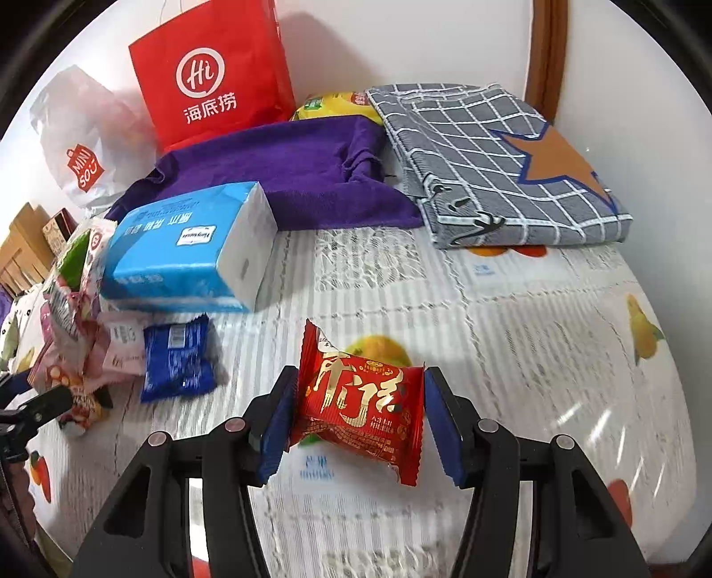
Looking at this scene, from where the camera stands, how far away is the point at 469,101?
307 mm

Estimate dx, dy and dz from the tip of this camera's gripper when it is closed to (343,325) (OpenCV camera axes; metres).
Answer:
(-0.012, -0.022, 0.040)

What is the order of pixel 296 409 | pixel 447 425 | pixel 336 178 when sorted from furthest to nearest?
pixel 336 178 > pixel 296 409 > pixel 447 425

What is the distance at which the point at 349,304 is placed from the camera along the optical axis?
0.18 metres

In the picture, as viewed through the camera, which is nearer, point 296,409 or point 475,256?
point 296,409

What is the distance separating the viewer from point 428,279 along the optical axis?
0.18 metres

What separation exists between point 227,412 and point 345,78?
515 millimetres

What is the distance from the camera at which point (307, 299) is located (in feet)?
0.60

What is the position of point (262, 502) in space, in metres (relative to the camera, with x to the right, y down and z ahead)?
(-0.050, 0.102, 0.106)

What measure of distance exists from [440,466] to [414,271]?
0.13m

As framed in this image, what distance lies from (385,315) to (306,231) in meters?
0.10

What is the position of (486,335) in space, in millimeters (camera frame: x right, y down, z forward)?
(78, 21, 158)

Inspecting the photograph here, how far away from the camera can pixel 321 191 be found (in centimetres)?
19.7

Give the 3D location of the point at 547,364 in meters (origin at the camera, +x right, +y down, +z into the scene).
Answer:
(0.118, 0.039, 0.142)

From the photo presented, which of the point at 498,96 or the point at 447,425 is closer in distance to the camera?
the point at 447,425

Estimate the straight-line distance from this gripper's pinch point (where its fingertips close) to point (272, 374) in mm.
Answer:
58

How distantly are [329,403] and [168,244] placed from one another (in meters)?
0.14

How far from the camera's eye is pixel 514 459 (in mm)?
57

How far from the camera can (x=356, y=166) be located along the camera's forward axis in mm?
219

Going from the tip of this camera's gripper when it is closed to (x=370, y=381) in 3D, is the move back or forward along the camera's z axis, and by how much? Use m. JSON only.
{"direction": "back", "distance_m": 0.023}

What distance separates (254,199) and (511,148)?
0.31 metres

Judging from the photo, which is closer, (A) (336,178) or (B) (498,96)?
(A) (336,178)

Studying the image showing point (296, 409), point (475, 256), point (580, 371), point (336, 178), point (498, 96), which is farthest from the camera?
point (498, 96)

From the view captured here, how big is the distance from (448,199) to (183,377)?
0.21m

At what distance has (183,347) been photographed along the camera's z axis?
14.5 cm

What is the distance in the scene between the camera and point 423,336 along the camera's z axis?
0.16m

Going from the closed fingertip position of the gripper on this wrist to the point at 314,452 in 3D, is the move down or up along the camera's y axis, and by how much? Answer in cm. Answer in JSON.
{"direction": "down", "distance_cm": 4.0}
